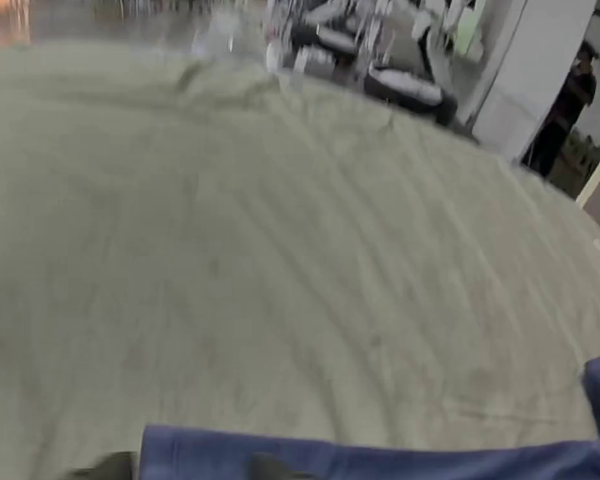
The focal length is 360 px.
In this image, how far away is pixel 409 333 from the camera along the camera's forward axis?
28.5 centimetres

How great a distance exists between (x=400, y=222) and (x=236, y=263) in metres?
0.223

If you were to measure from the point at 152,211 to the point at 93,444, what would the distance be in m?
0.197

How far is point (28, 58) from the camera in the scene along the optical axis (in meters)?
0.545

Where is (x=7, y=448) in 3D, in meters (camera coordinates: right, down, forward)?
(-0.136, 0.100, 0.114)

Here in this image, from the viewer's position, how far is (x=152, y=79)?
549mm

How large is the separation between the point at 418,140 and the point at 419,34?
2347 millimetres

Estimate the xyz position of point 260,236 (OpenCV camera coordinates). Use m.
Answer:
(-0.033, -0.003, 0.307)

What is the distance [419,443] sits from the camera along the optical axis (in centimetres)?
21.1

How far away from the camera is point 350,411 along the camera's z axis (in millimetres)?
210

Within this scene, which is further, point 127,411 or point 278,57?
point 278,57

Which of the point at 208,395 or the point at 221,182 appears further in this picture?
the point at 221,182

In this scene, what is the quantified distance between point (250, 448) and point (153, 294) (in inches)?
4.62

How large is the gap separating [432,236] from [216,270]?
276 mm

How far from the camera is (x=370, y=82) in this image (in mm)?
2730

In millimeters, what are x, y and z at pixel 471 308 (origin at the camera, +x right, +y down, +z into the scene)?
(177, 61, 349)

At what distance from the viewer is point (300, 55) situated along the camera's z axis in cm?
300.9

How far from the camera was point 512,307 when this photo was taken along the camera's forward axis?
1.272 feet

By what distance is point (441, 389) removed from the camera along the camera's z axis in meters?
0.254

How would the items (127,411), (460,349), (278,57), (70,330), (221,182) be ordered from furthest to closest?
1. (278,57)
2. (221,182)
3. (460,349)
4. (70,330)
5. (127,411)

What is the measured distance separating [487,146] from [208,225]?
11.064 feet

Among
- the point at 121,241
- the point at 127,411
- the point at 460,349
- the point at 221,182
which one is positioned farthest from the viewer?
the point at 221,182
